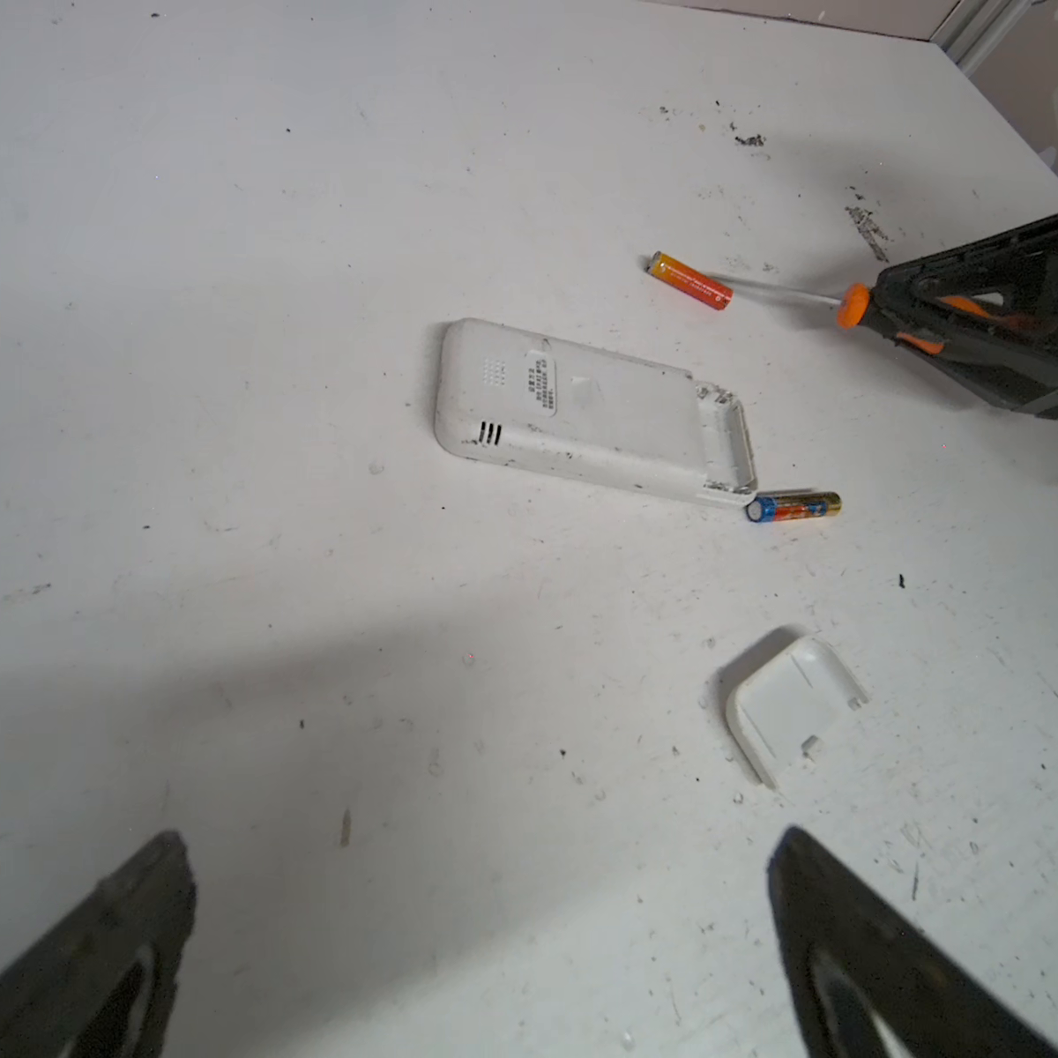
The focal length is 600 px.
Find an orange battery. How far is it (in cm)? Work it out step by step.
Pixel: (689, 280)
Opposite edges: (649, 260), (729, 302)
Size in the image = √((729 − 649)² + (302 − 260)²) = 90 px
Actual size ≈ 4.4 cm
Distance from the camera = focal length × actual size ÷ size in the image = 600 × 4.4 ÷ 90 = 29.3 cm
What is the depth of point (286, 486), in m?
0.198
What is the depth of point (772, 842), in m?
0.190
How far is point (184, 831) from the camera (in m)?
0.150
